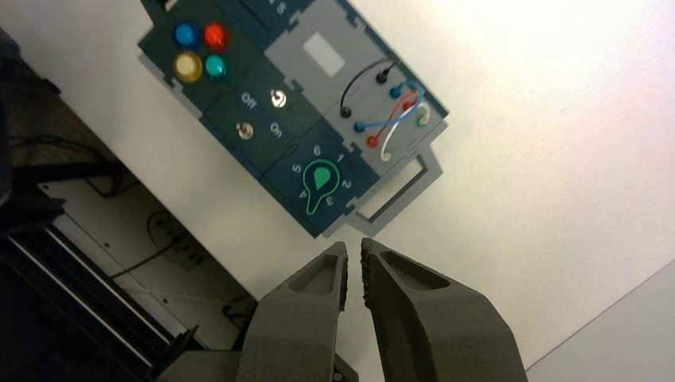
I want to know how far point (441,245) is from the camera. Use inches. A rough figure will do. 20 in from the camera.
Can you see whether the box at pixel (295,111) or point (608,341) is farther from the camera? Point (608,341) is further.
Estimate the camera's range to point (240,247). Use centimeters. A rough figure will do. I'd estimate 51 cm.
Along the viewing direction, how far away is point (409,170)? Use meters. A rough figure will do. Estimated at 0.47 m.
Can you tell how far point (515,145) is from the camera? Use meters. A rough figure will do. Point (515,145) sits about 0.48 m away.
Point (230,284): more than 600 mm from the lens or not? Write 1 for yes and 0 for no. 1
